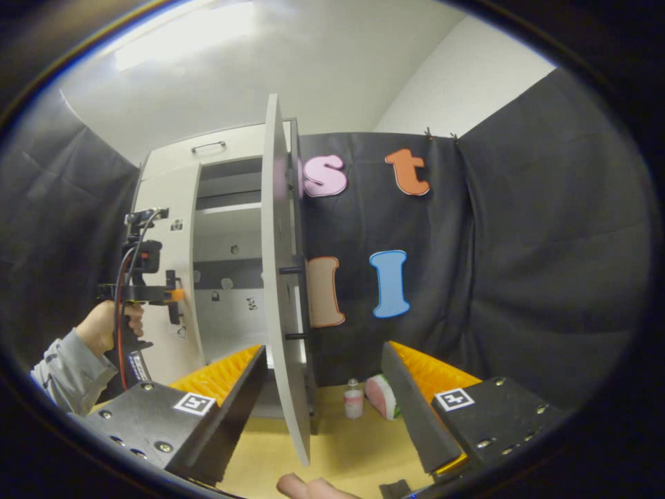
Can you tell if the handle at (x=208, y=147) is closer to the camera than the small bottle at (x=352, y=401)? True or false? False.
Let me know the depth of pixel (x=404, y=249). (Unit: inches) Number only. 22.9
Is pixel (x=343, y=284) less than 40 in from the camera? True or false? True.
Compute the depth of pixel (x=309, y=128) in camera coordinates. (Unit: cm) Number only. 171.3
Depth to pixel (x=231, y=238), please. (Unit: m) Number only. 0.539
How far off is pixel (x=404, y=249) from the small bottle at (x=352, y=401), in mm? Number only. 453
